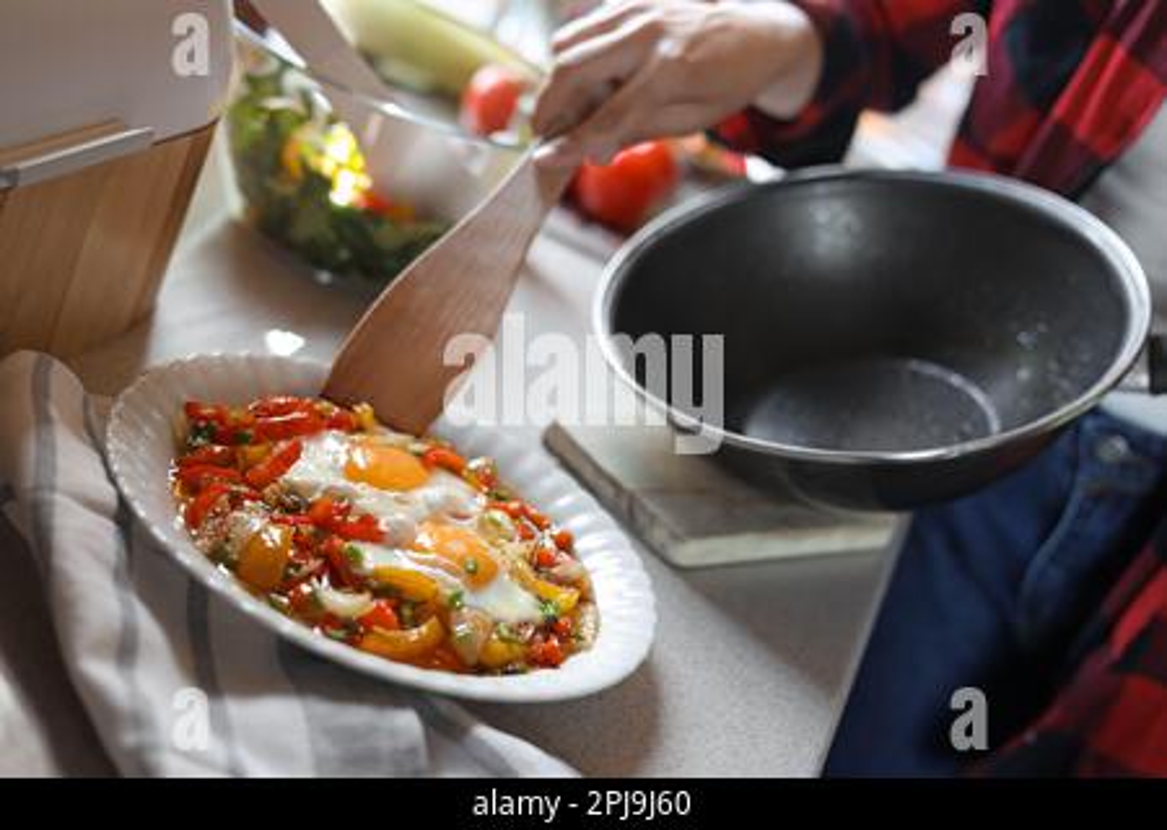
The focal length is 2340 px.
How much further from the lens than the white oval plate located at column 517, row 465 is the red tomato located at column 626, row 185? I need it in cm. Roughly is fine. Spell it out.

twenty-nine centimetres

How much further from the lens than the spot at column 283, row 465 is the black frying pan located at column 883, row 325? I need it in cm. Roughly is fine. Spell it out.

twenty-six centimetres

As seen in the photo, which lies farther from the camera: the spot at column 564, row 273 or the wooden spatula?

the spot at column 564, row 273

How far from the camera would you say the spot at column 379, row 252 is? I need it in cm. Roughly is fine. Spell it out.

one hundred thirty centimetres

